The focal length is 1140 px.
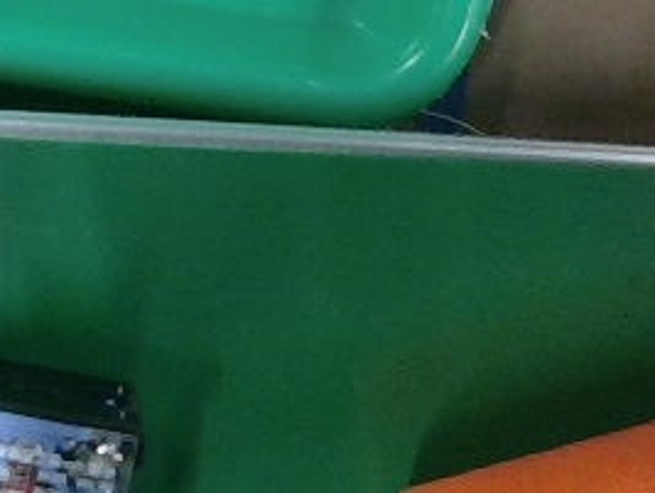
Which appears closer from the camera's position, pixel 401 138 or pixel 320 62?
pixel 401 138

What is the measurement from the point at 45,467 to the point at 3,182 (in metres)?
0.05

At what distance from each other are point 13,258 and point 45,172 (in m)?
0.01

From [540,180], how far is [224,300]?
0.185 feet

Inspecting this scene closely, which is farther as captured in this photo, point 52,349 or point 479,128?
point 479,128

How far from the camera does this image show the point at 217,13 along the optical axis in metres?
0.24

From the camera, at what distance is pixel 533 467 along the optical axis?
0.19 m

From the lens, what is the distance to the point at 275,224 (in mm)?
190

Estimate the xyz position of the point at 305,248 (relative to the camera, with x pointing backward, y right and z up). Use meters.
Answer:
(-0.192, -0.004, 0.000)

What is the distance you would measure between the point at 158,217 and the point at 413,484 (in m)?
0.07

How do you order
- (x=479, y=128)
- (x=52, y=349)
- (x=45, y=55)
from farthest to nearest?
(x=479, y=128) > (x=45, y=55) > (x=52, y=349)

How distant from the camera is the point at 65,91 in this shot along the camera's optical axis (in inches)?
8.89

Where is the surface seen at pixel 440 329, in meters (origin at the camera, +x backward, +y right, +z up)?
(-0.198, 0.019, -0.014)

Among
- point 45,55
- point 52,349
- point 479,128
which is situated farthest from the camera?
point 479,128

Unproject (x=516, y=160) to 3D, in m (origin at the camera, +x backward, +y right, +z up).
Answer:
(-0.195, 0.031, 0.014)

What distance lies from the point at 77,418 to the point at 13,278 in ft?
0.09

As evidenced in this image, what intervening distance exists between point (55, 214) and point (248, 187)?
0.03 metres

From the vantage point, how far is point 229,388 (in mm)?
195

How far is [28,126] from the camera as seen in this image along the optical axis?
0.18 m

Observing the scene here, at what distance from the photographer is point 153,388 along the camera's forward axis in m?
0.19

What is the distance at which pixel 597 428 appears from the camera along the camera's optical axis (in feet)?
0.68

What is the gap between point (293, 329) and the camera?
0.19 m
